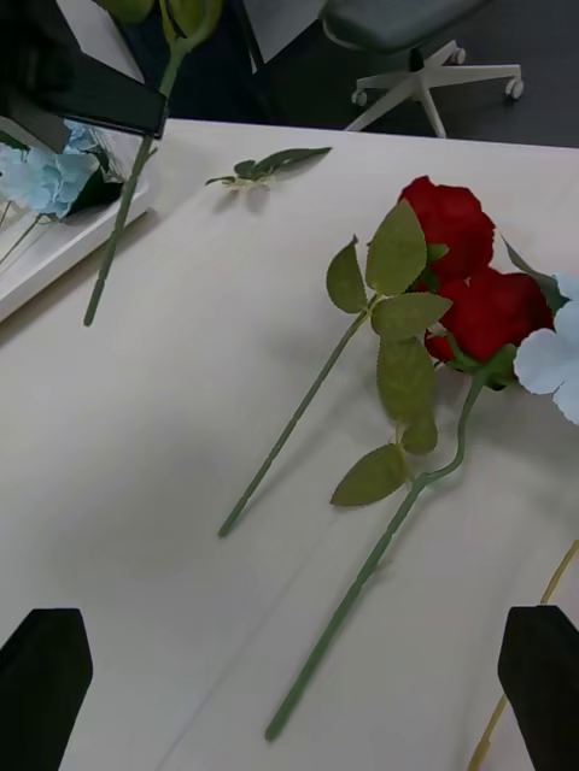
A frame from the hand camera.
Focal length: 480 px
Query: width of the large green leaf at pixel column 398, row 249? Answer in cm. No need to be exact. Leave out the unit.
Result: 6
Query: Roughly how far is the large green leaf at pixel column 398, row 249 from the green stem at pixel column 368, row 569 in the actual scene? Answer in cm. No need to be exact. Leave out the unit.
Result: 22
Query: What's the camera depth reading for the blue flower at pixel column 543, row 359? Answer in cm. No need to be exact. Leave out the unit.
Result: 24
Query: What depth does the camera see the green stem at pixel column 368, row 569 at? Answer in cm. No need to be exact. Leave out the unit.
Result: 28
